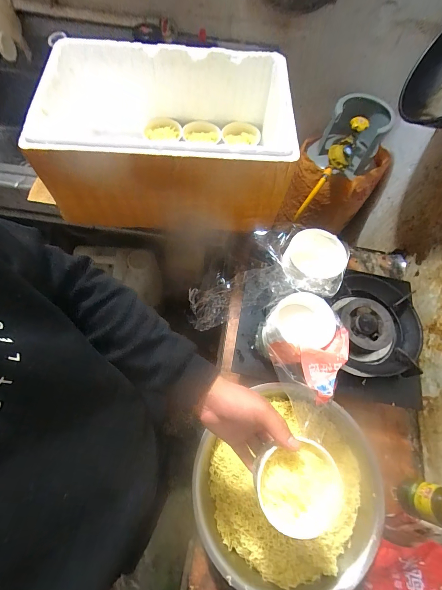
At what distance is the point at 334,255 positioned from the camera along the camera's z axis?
56.8 cm

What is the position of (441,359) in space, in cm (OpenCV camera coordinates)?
(51.7, 15.4, 67.4)

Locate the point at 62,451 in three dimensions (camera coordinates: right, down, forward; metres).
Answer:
(-0.141, 0.140, 0.246)

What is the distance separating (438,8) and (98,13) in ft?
3.046

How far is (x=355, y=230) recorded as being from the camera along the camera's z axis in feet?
3.970

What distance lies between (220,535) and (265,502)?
28.2 cm

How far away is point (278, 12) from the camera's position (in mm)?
857

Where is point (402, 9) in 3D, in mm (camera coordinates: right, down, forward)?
(501, -785, 820)

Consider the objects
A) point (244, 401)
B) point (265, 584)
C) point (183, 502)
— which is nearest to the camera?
point (244, 401)

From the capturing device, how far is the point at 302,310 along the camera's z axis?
0.555 m

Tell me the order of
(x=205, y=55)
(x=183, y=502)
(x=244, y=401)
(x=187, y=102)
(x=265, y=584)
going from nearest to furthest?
(x=244, y=401)
(x=265, y=584)
(x=205, y=55)
(x=187, y=102)
(x=183, y=502)

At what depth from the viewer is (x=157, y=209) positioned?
0.681 m

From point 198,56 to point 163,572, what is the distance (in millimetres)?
1561

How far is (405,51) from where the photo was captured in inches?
37.73

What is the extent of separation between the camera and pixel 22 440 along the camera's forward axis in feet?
0.709

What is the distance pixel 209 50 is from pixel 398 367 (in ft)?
2.761

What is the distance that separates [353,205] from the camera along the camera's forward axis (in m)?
1.096

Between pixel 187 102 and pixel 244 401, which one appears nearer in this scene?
pixel 244 401

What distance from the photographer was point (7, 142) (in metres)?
1.172

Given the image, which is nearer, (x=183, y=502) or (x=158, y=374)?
(x=158, y=374)

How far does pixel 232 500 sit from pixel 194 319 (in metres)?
0.356

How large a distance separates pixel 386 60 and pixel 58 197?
3.733ft

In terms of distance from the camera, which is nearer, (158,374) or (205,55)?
(158,374)
